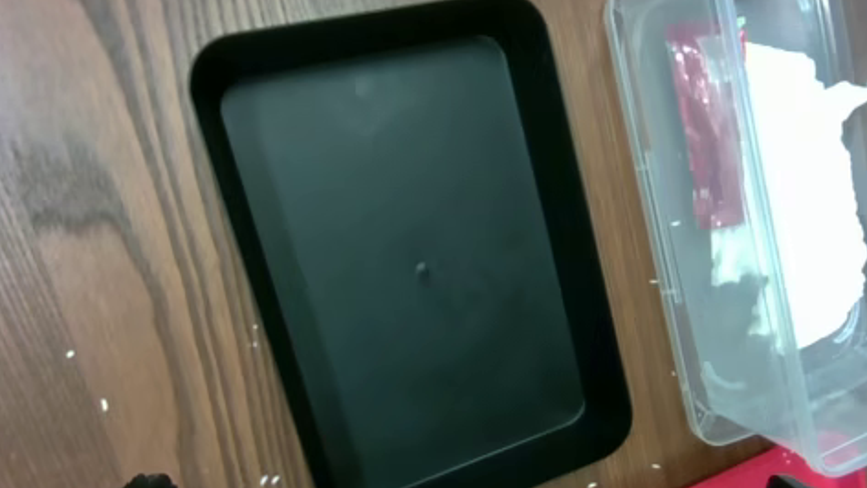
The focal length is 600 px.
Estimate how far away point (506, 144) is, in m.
0.366
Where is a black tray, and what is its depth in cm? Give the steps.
Pixel: (382, 114)
Edges: (259, 306), (585, 205)
Size in pixels = √((585 − 259)² + (306 − 205)²) = 341 px
Real size ≈ 19.6 cm
Distance = focal length × real size ÷ size in pixels = 600 × 19.6 ÷ 341 = 34.5 cm
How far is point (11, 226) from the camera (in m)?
0.289
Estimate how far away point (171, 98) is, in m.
0.306
